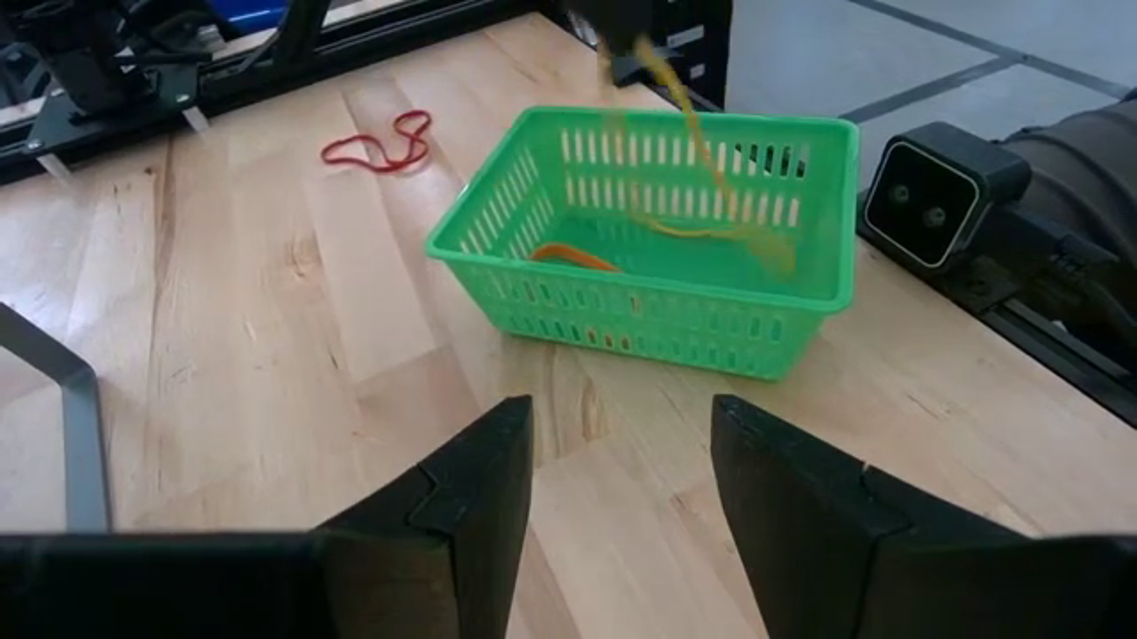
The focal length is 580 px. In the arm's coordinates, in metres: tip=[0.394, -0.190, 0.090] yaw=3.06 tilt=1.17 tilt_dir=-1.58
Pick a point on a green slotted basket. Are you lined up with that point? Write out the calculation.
Green slotted basket: at (658, 304)
Spot straight below the gripper: (665, 615)
Offset right in the image ≈ 0.011 m
Offset up in the image ≈ 0.085 m
Image right, in the arm's axes = (cos(yaw), sin(yaw)) = (cos(3.06), sin(3.06)) = (-0.997, 0.082)
Image up, in the arm's axes = (-sin(yaw), cos(yaw)) = (-0.082, -0.997)
Move = offset right * image right + offset up * image up = 0.011 * (-0.997, 0.082) + 0.085 * (-0.082, -0.997) = (-0.018, -0.084) m
New position = tip + move = (0.394, -0.190) + (-0.018, -0.084) = (0.376, -0.274) m
Distance to move = sqrt((-0.018)^2 + (-0.084)^2) = 0.086 m
Lined up (within 0.02 m)? 0.086 >= 0.02, so no
